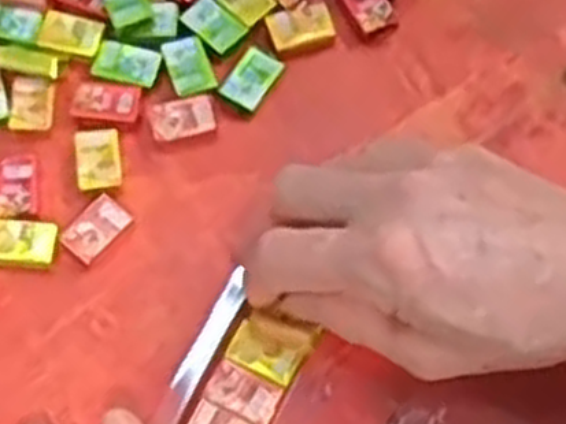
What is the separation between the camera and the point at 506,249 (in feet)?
1.112

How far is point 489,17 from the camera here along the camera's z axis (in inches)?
18.01

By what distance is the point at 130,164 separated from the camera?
42.7cm

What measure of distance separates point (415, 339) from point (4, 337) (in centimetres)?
15.5

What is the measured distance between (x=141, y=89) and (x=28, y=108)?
4.5 centimetres

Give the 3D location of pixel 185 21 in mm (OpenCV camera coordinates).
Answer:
(-40, -78, 449)

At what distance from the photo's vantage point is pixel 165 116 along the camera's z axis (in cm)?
42.9

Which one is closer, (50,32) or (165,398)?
(165,398)

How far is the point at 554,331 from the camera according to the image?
1.103 feet

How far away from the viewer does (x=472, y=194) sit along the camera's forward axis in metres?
0.346

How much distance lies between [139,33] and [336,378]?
163 millimetres

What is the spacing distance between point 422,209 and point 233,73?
13.0 centimetres

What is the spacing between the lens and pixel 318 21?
17.59 inches

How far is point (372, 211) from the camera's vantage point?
0.341 meters

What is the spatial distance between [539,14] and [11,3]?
21.8 cm

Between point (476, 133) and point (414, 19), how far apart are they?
56 mm

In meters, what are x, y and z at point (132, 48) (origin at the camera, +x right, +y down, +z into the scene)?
(-0.061, -0.066, 0.440)

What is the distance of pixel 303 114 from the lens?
1.432ft

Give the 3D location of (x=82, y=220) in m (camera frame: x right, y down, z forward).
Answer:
(-0.075, 0.003, 0.408)
